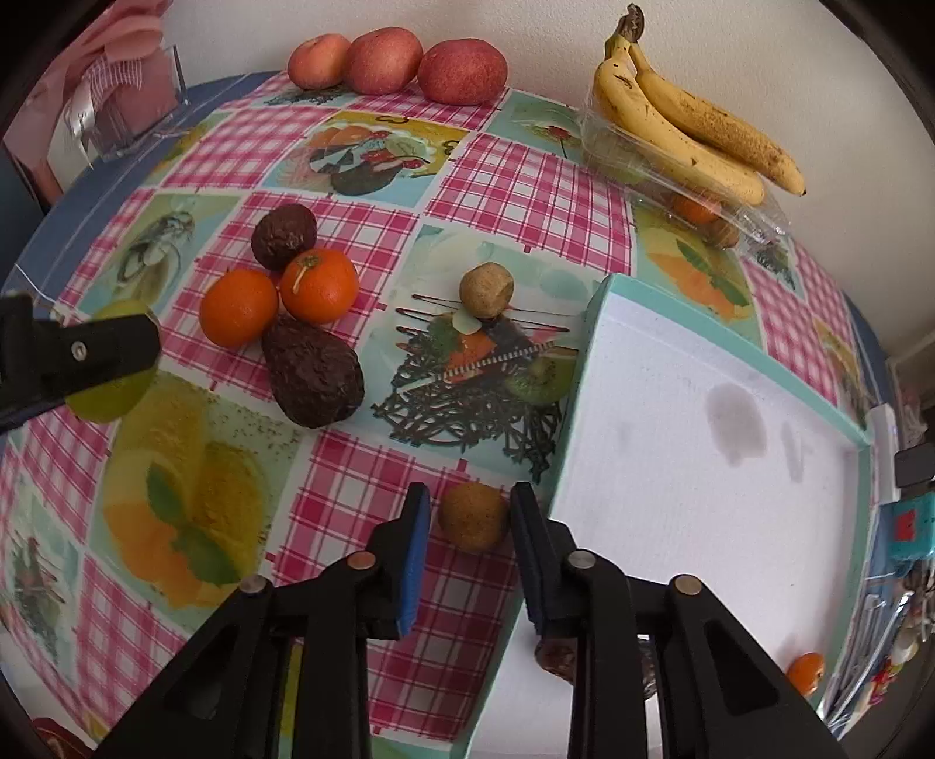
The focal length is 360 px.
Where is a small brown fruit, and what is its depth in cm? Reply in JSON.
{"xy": [474, 517], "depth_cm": 11.7}
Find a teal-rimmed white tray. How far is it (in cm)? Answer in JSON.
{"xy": [725, 444], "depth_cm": 15.9}
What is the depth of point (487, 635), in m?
0.123
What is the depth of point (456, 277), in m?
0.172
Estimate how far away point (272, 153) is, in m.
0.188
